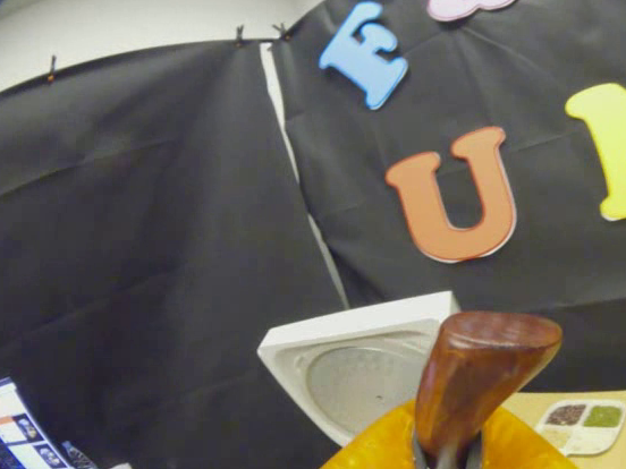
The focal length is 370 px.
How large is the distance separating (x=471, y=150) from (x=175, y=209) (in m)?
0.908

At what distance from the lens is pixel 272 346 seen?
14.93 inches

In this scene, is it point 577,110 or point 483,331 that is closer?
point 483,331

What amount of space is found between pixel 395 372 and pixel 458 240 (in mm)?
541

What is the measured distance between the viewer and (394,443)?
0.098m

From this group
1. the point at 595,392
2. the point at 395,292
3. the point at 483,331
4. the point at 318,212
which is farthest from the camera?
the point at 318,212

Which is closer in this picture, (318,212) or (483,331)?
(483,331)

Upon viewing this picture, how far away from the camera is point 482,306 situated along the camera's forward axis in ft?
2.497

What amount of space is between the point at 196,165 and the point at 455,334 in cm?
111.5

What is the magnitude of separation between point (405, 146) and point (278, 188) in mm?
380

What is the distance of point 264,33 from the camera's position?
116.4cm

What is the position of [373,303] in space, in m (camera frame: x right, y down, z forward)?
(0.165, 0.218, 0.996)

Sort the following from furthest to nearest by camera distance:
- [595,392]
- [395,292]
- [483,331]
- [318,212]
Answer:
[318,212] > [395,292] > [595,392] > [483,331]

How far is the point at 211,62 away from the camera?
1.049m

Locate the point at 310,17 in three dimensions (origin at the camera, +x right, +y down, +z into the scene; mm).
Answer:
(-89, -817, 1031)

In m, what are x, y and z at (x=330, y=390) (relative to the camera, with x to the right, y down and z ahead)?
(0.009, 0.194, 0.374)

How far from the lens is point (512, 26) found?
0.606 meters

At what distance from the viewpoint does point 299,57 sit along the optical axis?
108.1 cm

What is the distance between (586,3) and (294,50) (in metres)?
0.898

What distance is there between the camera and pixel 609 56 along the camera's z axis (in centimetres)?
45.9

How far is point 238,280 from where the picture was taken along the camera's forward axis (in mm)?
1037

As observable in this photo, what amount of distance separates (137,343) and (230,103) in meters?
0.860

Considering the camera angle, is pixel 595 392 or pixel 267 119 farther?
pixel 267 119
